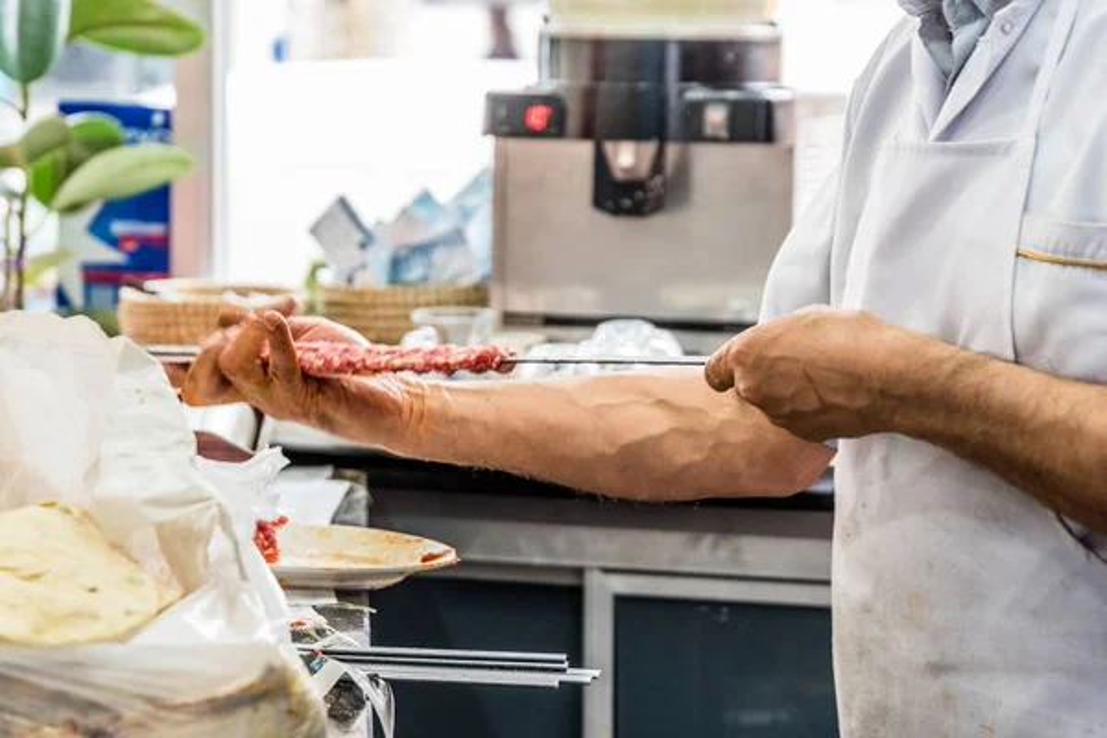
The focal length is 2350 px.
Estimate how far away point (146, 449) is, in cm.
142.8
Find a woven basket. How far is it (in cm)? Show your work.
Pixel: (179, 310)
Endpoints: (120, 321), (286, 288)
Span in the image = √((286 − 120)² + (321 − 288)²) = 169 px
True span ≈ 20.2 cm
Distance from the camera = focal length × true span ÷ span in the image = 2350 × 20.2 ÷ 169 = 280.9 cm
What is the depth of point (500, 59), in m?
3.436
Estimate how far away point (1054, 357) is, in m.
1.593
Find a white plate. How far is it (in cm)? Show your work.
Pixel: (353, 558)
Endpoints: (272, 567), (456, 556)
Span in the image = √((456 − 272)² + (567 − 556)²) = 184 px
True span ≈ 14.7 cm
Distance from the camera = focal length × true span ÷ span in the image = 2350 × 14.7 ÷ 184 = 187.7 cm
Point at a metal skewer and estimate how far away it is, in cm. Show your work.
Pixel: (508, 362)
Endpoints: (148, 351), (707, 357)
Span in the image = √((707 − 148)² + (357 − 351)²) = 559 px
True span ≈ 44.3 cm
Distance from the camera = focal length × true span ÷ span in the image = 2350 × 44.3 ÷ 559 = 186.2 cm
